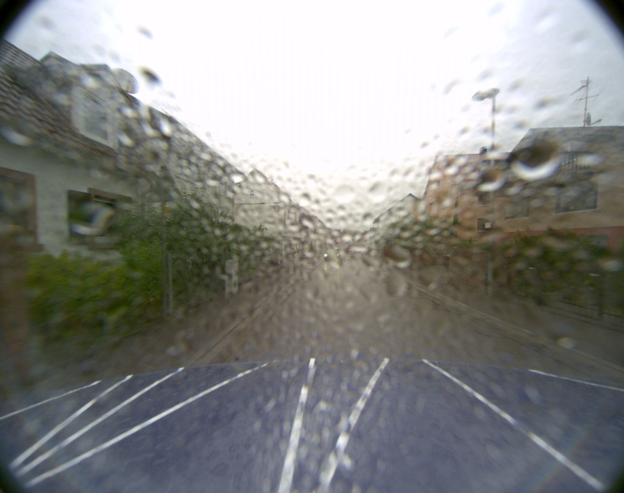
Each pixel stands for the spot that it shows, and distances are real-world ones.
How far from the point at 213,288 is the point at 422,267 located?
12994 millimetres

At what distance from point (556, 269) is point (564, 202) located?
406 inches

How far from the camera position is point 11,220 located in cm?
405

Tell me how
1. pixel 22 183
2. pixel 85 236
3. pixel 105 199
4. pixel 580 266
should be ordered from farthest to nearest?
pixel 580 266, pixel 105 199, pixel 85 236, pixel 22 183

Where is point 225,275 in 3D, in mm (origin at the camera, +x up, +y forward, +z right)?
(-783, 6565, -2633)

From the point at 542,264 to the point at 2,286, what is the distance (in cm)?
1107

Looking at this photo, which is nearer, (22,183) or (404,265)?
(22,183)

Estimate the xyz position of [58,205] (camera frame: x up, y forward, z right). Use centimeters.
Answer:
(96, 484, -563)

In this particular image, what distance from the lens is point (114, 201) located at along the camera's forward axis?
6138mm

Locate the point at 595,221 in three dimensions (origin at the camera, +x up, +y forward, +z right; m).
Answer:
(1.33, 10.76, 13.88)

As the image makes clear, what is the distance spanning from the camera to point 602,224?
10.5m

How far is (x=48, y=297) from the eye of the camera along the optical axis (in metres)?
3.06

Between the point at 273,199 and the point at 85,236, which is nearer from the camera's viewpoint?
the point at 85,236

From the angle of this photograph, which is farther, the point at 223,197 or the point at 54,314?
the point at 223,197

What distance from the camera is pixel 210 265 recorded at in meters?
6.24

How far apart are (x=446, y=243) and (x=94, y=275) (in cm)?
1979

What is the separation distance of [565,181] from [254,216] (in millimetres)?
24285

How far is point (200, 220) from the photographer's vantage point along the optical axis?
666 cm

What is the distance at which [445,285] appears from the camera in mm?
9338

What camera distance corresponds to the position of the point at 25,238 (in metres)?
4.28

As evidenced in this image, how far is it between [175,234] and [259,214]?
20058 millimetres

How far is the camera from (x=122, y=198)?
6413 millimetres

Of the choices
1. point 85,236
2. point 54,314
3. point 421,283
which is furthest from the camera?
point 421,283
